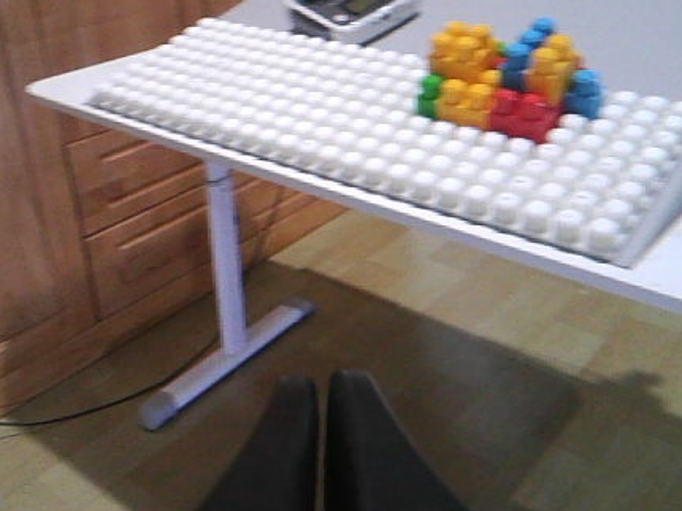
**Distance from camera: which is greater, the spot at <500, 184> or the spot at <673, 356>?**
the spot at <673, 356>

**Which one is closer to the lens, the spot at <129, 72> or the spot at <73, 184>, in this image?**
the spot at <129, 72>

**Which of the spot at <100, 297> and the spot at <673, 234> is at the front, depth-wise?**
the spot at <673, 234>

**Does the spot at <541, 440> fall at a range of less than 2 metres from the camera? Return a boolean.**
true

